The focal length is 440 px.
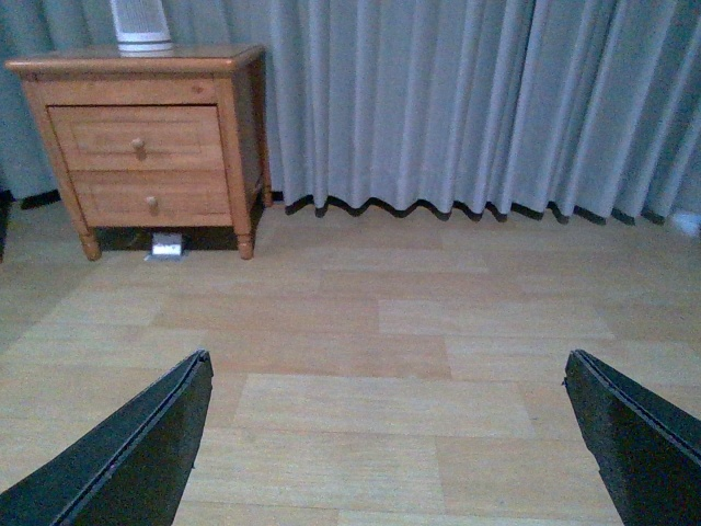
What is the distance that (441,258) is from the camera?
1.221m

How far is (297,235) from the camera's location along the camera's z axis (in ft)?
4.396

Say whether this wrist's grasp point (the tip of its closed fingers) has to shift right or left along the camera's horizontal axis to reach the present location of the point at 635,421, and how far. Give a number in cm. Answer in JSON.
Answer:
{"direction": "right", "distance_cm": 4.4}

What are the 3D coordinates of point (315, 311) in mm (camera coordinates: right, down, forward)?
(-80, 100, 1001)

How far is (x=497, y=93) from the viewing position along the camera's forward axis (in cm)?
120.7

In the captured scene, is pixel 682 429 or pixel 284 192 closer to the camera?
pixel 682 429

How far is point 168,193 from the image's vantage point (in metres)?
1.081

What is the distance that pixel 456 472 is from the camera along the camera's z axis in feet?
2.186

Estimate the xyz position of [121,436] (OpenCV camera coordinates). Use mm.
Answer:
(-38, 28, 71)

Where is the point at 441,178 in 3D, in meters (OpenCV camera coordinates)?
(0.287, -0.284, 1.375)

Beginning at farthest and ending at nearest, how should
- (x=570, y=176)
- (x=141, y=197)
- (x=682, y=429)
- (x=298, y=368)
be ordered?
1. (x=570, y=176)
2. (x=141, y=197)
3. (x=298, y=368)
4. (x=682, y=429)

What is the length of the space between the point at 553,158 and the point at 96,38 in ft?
4.402

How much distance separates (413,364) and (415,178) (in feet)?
2.324

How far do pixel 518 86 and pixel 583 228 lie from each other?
0.499m

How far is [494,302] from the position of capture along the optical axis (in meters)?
1.038

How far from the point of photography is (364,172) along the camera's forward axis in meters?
1.381

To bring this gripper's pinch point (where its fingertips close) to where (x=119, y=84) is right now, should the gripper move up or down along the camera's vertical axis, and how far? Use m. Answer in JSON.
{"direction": "up", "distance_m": 0.425}

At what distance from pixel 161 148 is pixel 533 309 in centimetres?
95.2

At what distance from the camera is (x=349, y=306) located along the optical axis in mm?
1018

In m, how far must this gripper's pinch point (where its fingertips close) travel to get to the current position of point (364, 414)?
0.699

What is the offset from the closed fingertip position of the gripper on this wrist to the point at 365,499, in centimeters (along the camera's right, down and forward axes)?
(1.3, 31.3, 52.9)

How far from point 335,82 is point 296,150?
0.231m

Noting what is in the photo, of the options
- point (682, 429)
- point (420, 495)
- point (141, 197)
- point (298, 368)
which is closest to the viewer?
point (682, 429)

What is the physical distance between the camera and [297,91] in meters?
1.251

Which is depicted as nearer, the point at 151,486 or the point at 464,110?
the point at 151,486

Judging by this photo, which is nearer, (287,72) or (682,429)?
(682,429)

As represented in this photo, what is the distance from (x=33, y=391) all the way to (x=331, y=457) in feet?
1.845
